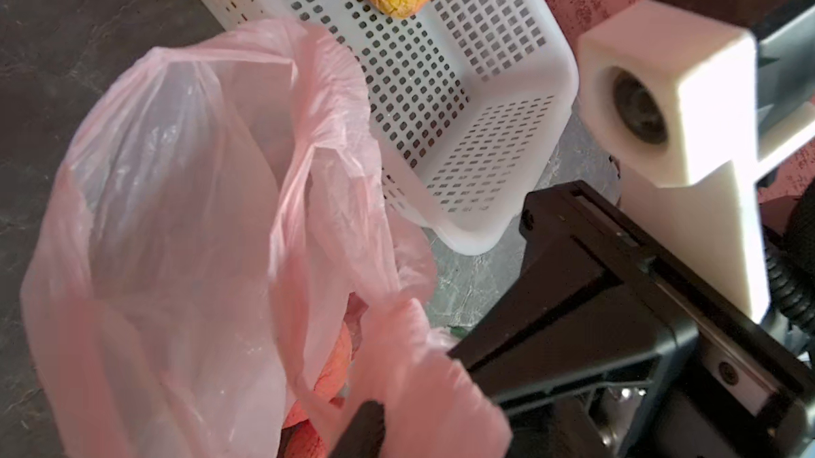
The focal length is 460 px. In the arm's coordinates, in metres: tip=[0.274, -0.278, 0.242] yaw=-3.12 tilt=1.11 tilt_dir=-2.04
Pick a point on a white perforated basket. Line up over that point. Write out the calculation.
White perforated basket: pixel (472, 77)
Where the gripper would land: (175, 407)
Error right in the picture ~ 0.207 m
Error up in the picture ~ 0.290 m
Picture right, in the arm's axes = (cos(yaw), sin(yaw)) = (cos(-3.12), sin(-3.12)) = (-1.000, -0.022)
Picture up, in the arm's axes = (-sin(yaw), cos(yaw)) = (0.022, -1.000)
Move = error right * picture right + error up * picture up = 0.207 * (-1.000, -0.022) + 0.290 * (0.022, -1.000) = (-0.201, -0.295) m
Target = tip + move = (0.274, -0.278) + (-0.201, -0.295) = (0.073, -0.573) m
Length of the move = sqrt((-0.201)**2 + (-0.295)**2) = 0.357 m
Lined up before moving (within 0.02 m)? 0.357 >= 0.02, so no
